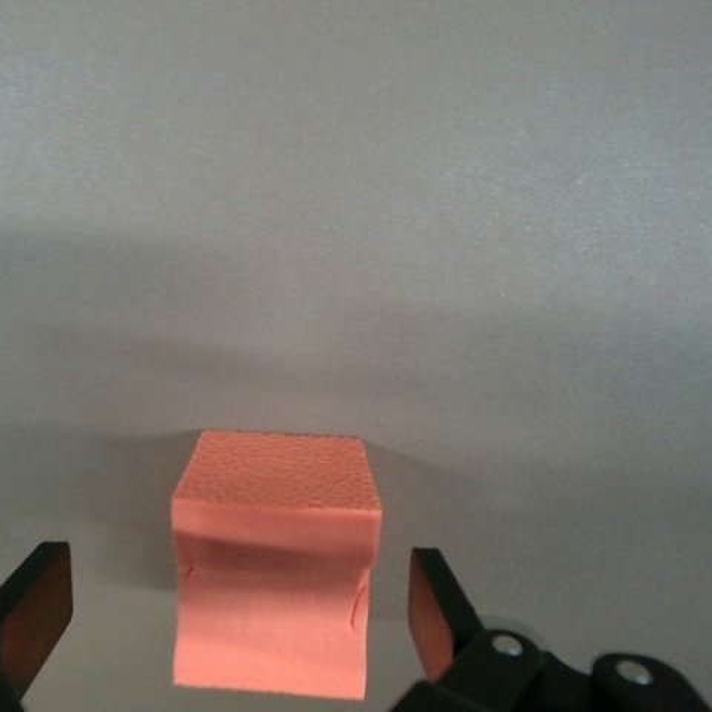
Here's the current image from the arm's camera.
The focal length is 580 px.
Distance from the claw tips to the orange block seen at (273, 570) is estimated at 0.01 metres.
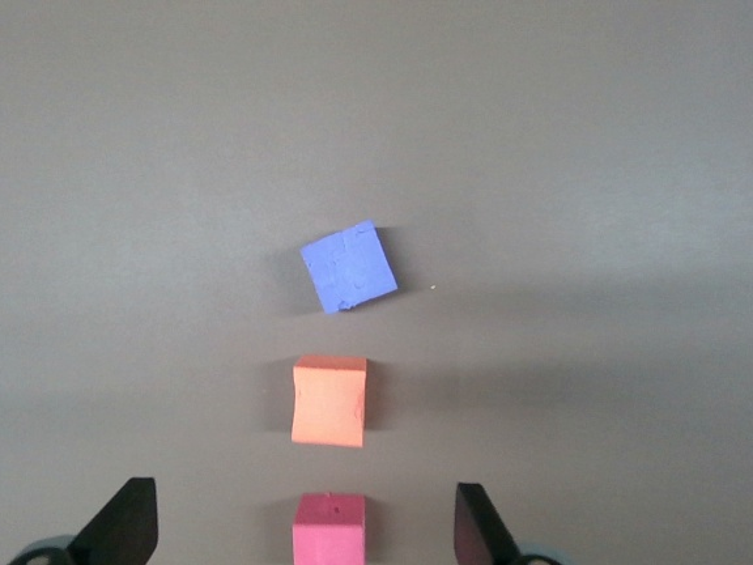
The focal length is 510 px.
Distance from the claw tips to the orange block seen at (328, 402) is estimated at 0.24 metres.
